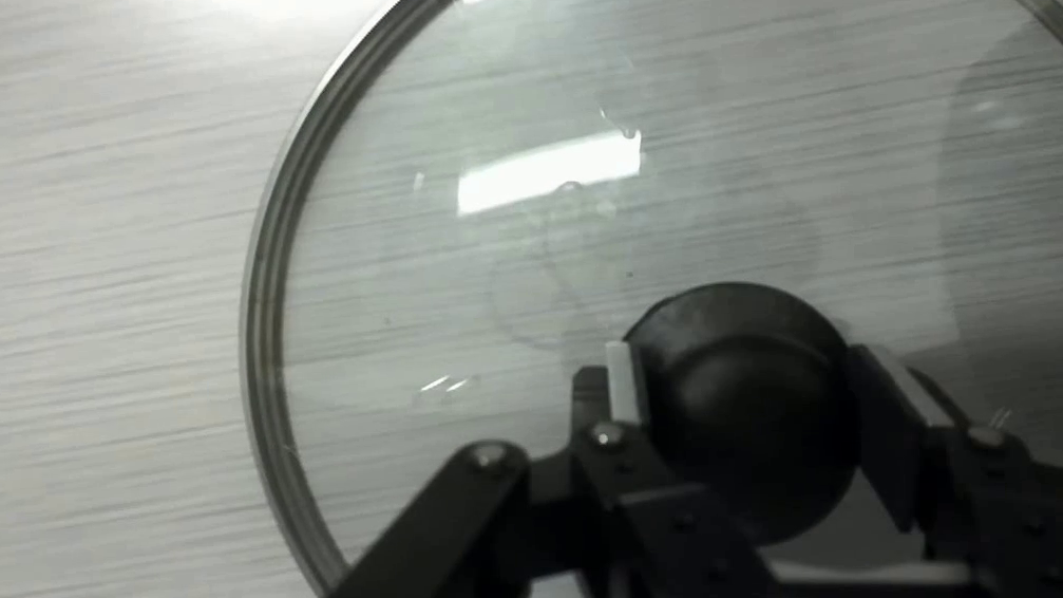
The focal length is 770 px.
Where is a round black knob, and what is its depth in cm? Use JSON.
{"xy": [741, 428], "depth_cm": 15.7}
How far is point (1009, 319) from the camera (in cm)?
20.6
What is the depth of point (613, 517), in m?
0.105
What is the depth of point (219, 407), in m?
0.218
